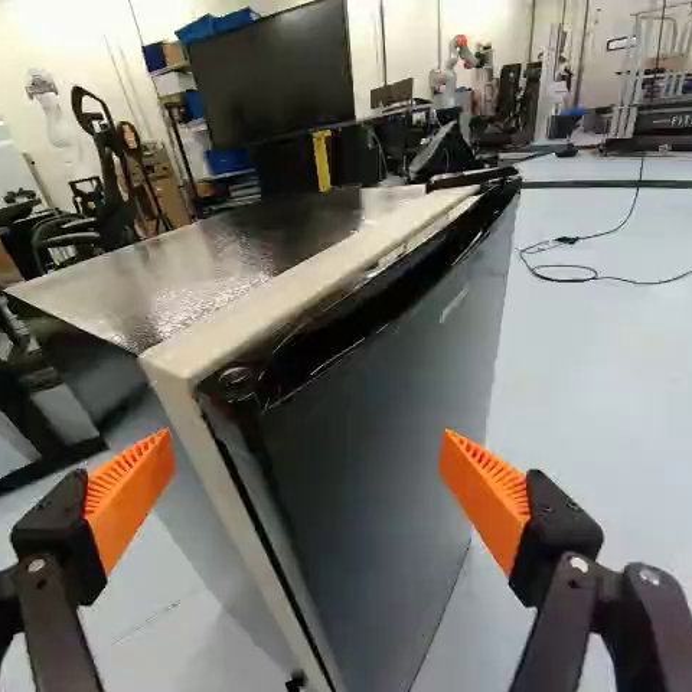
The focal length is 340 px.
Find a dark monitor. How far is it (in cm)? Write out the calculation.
Location: (274, 78)
Edge pixels: (199, 93), (349, 56)
Apparent span = √((349 - 199)² + (93 - 56)²) = 154 px
Real span ≈ 156.2 cm
Depth = focal length × real span / apparent span = 340 × 156.2 / 154 = 344.9 cm
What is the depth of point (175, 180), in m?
4.531
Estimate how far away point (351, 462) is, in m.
0.227
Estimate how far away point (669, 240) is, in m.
2.081
